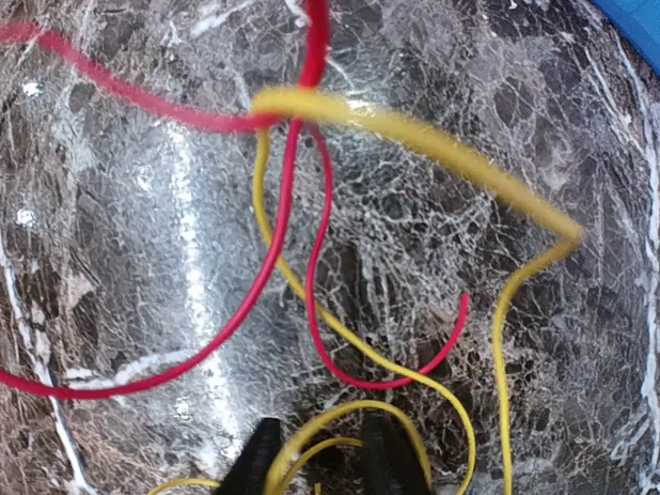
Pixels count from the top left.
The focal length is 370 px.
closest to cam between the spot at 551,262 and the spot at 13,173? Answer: the spot at 551,262
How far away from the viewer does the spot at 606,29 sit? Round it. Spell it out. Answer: eleven centimetres
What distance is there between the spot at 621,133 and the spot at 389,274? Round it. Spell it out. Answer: ten centimetres
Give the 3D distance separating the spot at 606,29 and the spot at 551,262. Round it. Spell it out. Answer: eleven centimetres
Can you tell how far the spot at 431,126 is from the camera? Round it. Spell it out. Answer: eleven centimetres
